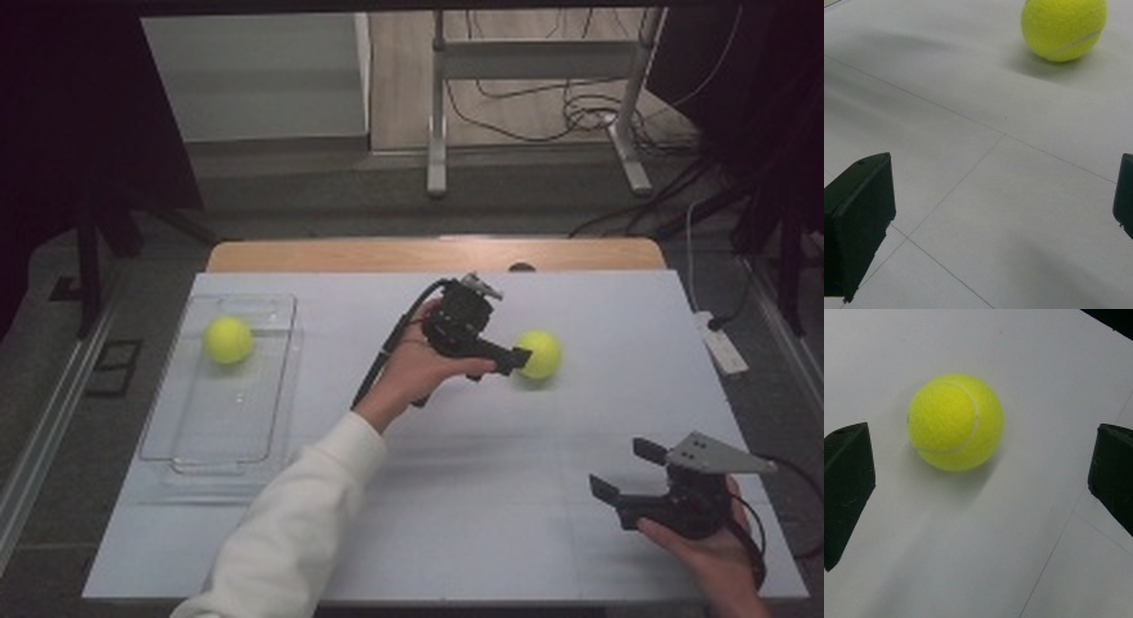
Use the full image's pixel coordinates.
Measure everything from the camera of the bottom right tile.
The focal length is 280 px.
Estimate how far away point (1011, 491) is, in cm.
21.8
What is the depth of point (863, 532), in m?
0.184
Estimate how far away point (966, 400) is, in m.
0.167
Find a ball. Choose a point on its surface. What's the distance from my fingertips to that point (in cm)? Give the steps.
Where the fingertips would meet: pixel (976, 451), depth ≈ 10.8 cm
Ball: pixel (957, 421), depth ≈ 16.5 cm
Forward = object depth - fingertip depth = 16.5 - 10.8 = 5.7 cm
Right of the fingertips ≈ -0.9 cm
Down from the fingertips ≈ -2.0 cm
Straight-line distance = sqrt(forward^2 + right^2 + down^2) = sqrt(5.7^2 + (-0.9)^2 + (-2.0)^2) = 6.1 cm
